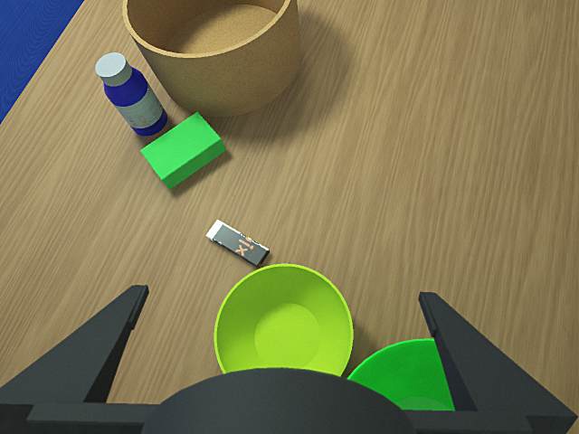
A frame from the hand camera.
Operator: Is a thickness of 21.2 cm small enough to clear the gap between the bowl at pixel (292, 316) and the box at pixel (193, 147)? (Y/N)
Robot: N
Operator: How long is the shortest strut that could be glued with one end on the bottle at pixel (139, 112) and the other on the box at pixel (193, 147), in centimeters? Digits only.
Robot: 2.6
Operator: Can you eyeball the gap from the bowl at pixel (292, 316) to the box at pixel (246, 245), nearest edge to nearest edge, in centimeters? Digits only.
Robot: 2.6
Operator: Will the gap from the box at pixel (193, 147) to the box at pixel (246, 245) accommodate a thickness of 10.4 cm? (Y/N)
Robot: N
